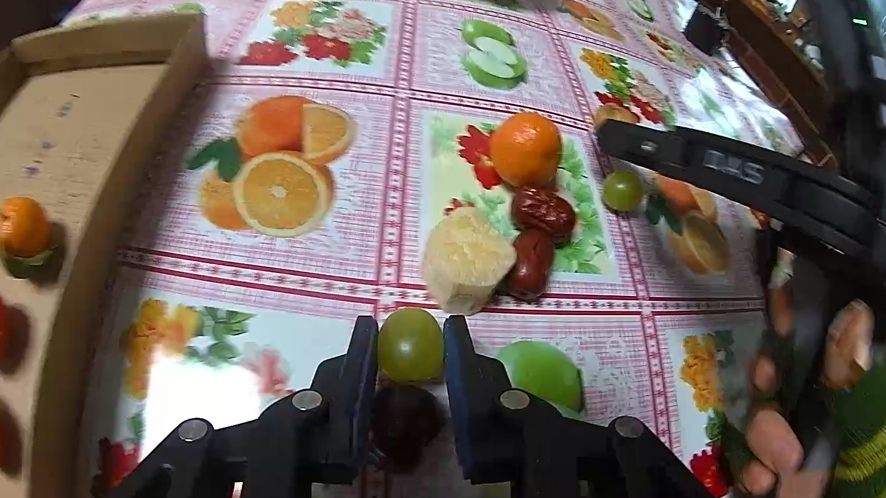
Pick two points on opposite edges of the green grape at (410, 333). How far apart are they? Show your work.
True size ~ 2.5 cm
Endpoints: (410, 306), (410, 380)
Size in the image = 380 - 306 = 74 px
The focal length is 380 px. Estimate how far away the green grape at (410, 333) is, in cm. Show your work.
Depth = focal length * true size / size in the image = 380 * 2.5 / 74 = 12.8 cm
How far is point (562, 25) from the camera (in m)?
0.295
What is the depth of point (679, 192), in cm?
20.5
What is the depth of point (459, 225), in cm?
13.6
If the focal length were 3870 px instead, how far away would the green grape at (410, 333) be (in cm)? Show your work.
Depth = focal length * true size / size in the image = 3870 * 2.5 / 74 = 130.7 cm
